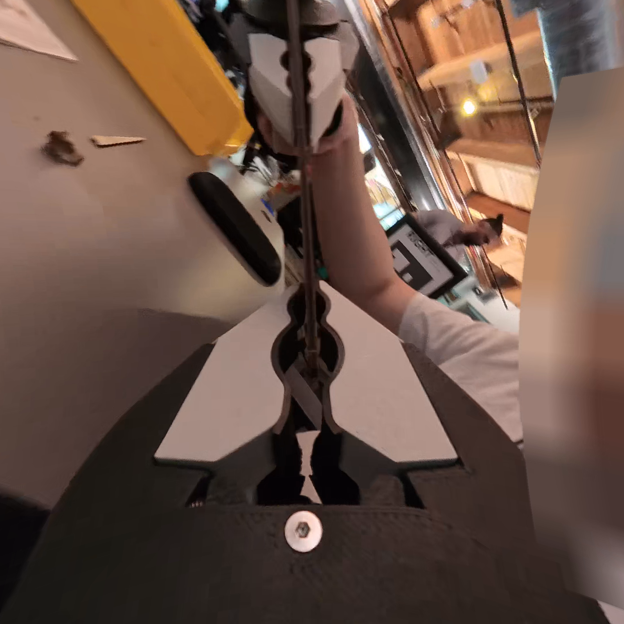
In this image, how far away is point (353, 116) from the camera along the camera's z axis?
1.037 feet

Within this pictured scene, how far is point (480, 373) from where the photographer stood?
13.40 inches

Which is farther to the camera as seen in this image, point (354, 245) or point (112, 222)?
point (354, 245)

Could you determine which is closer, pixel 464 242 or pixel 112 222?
pixel 112 222

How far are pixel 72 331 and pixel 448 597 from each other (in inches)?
6.98

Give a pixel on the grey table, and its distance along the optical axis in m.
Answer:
(39, 261), 0.159 m

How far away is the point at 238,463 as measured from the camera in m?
0.07

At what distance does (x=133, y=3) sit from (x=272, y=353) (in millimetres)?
565

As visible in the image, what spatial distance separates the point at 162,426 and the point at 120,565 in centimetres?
2.8

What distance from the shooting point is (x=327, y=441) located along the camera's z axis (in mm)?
74

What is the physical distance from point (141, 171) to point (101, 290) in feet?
0.61

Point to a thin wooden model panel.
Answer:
[308, 250]

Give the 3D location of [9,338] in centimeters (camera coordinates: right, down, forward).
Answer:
(-12.2, 1.1, 12.8)

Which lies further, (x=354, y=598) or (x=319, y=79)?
(x=319, y=79)

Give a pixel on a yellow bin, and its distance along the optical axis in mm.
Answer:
(149, 42), 430 mm

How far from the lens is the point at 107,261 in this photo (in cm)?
20.2

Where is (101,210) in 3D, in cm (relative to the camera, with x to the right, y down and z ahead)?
(-14.9, -7.2, 22.6)

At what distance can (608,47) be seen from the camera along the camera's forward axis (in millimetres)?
1843

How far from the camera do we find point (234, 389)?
8.1cm

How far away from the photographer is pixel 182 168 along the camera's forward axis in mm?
425
